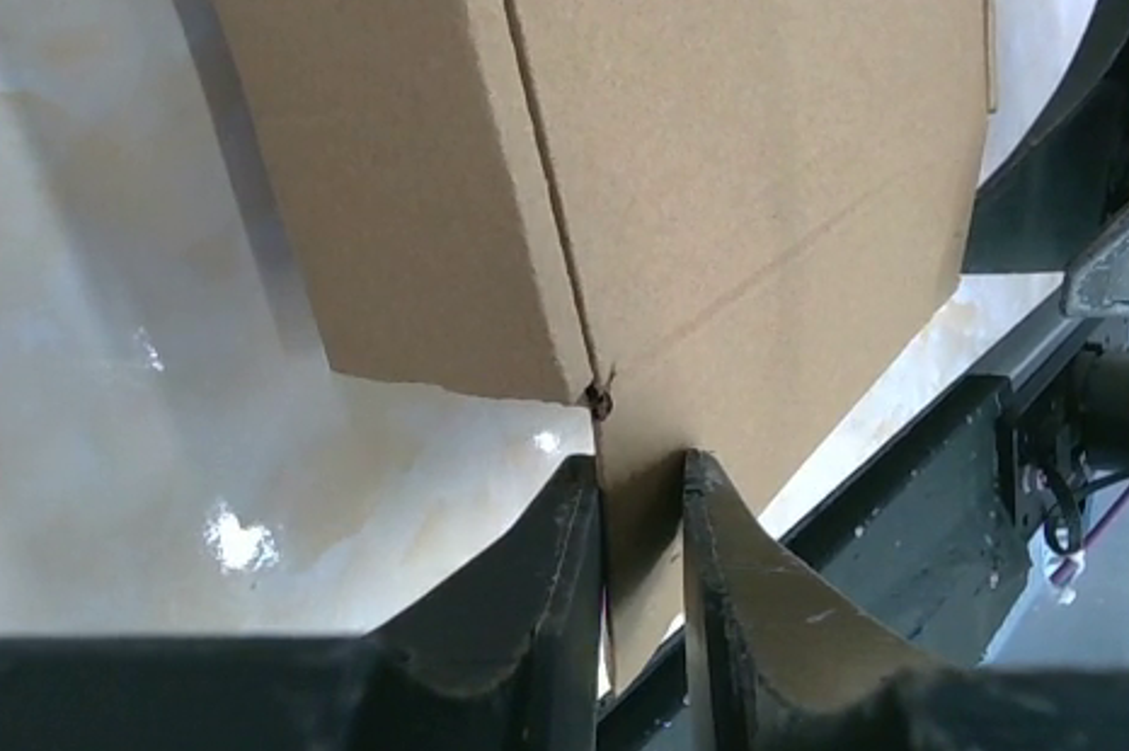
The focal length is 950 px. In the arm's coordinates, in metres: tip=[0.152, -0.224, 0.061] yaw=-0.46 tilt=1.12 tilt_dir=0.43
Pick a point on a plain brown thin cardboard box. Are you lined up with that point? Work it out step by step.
Plain brown thin cardboard box: at (609, 56)
Where the gripper would land if it went straight down: (433, 441)
Error right in the image ≈ -0.023 m (measured parallel to the ground, though from here the point appears right of the landing spot)
Error up in the image ≈ 0.059 m
Image right, in the arm's axes = (cos(yaw), sin(yaw)) = (cos(-0.46), sin(-0.46)) = (0.896, -0.444)
Image up, in the arm's axes = (-sin(yaw), cos(yaw)) = (0.444, 0.896)
Move = error right × image right + error up × image up = -0.023 × (0.896, -0.444) + 0.059 × (0.444, 0.896) = (0.006, 0.063) m
Target = tip + move = (0.152, -0.224) + (0.006, 0.063) = (0.158, -0.161) m
Distance to move = √(0.006² + 0.063²) = 0.063 m
Lined up (within 0.02 m)? 0.063 ≥ 0.02, so no
